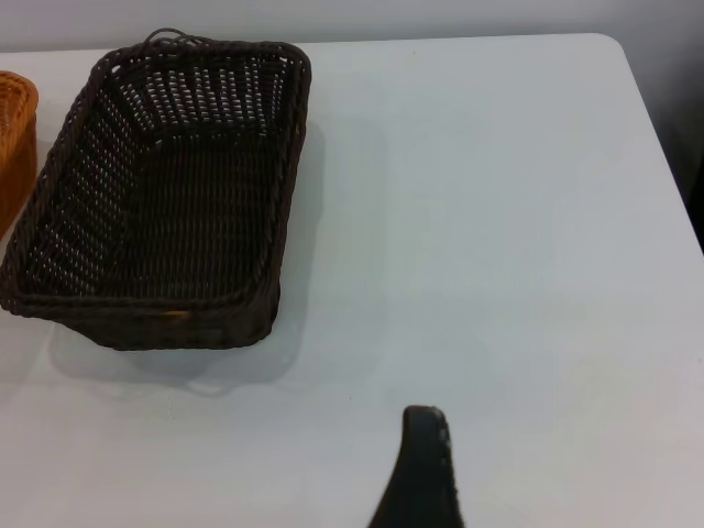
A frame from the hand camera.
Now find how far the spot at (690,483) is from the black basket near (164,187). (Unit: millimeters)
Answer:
485 mm or so.
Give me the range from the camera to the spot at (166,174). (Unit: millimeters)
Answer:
The spot at (166,174) sits about 628 mm away.
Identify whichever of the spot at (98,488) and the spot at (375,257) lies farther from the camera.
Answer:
The spot at (375,257) lies farther out.
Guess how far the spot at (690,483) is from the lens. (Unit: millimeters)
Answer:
Close to 460 mm.
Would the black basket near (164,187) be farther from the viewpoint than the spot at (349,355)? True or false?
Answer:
true
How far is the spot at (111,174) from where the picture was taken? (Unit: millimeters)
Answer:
The camera is 598 mm from the spot at (111,174).
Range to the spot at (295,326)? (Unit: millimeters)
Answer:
533 mm or so.
